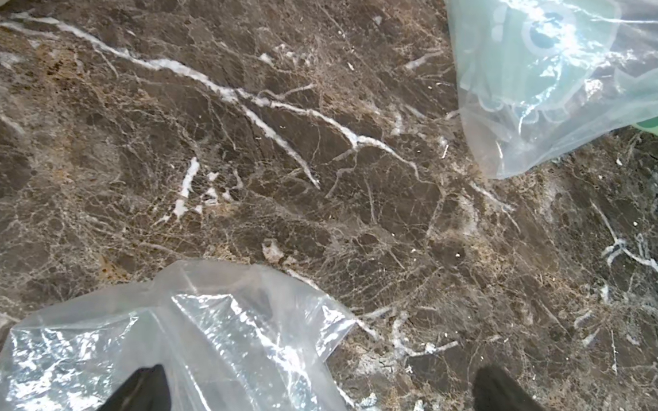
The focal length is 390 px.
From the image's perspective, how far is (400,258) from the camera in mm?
303

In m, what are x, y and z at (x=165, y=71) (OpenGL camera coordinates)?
(-0.115, 0.089, -0.261)

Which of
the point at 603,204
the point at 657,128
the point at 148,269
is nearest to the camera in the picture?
the point at 148,269

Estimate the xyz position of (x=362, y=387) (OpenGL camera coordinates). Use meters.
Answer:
(0.023, -0.118, -0.283)

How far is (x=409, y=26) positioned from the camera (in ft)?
1.080

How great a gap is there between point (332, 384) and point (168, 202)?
0.160 meters

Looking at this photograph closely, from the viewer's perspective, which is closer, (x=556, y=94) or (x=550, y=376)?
(x=556, y=94)

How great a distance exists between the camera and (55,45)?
0.241 m

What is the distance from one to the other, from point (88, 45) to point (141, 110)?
0.054 m

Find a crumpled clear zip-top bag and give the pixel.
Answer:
(235, 364)

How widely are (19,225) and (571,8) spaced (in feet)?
1.340

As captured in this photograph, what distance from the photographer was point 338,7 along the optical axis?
1.015 feet

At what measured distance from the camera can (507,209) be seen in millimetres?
340

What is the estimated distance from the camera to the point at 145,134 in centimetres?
25.3

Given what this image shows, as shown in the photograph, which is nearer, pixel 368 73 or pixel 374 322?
pixel 374 322

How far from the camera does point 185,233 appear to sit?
25.6 cm

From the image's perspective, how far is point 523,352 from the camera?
0.328m

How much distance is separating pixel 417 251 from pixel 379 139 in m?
0.088
